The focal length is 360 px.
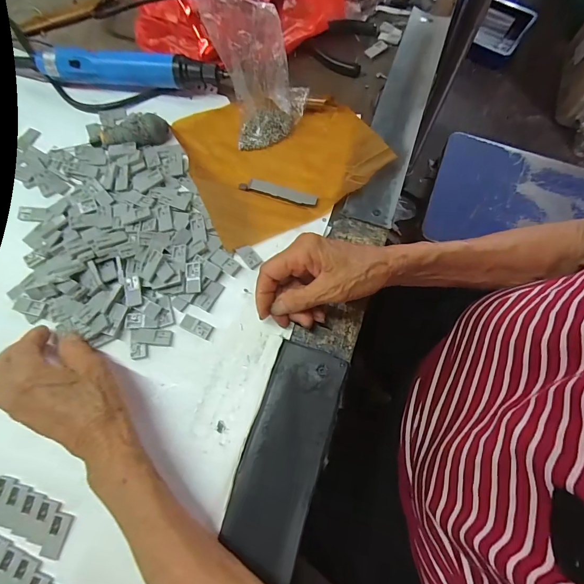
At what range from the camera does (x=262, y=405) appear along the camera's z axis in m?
0.287

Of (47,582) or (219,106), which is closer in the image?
(47,582)

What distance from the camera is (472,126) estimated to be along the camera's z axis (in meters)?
1.353

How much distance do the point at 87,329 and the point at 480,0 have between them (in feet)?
2.539

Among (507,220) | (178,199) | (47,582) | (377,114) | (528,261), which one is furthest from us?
(507,220)

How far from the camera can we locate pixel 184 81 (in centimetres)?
40.6

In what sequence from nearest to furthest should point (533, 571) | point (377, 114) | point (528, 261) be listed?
point (533, 571), point (528, 261), point (377, 114)

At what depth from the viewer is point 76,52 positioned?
0.411m

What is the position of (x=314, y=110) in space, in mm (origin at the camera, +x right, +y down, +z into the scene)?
(25, -207, 403)

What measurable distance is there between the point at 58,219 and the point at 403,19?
0.495 m

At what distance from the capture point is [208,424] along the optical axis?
292 millimetres

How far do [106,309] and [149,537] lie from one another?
18.1 centimetres

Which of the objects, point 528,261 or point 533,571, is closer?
point 533,571

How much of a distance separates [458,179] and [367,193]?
2.704ft

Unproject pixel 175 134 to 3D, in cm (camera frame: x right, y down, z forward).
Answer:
(-12.9, -17.4, 39.4)

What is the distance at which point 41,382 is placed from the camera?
24.5 centimetres

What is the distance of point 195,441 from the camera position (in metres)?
0.291

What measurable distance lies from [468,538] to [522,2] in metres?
2.061

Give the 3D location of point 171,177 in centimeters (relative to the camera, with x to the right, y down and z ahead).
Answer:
(-12.6, -12.0, 37.4)

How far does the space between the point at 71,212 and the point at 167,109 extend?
6.84 inches

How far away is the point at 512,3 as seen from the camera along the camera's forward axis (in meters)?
1.476

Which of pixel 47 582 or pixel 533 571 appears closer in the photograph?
pixel 533 571

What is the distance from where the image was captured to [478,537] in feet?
0.695
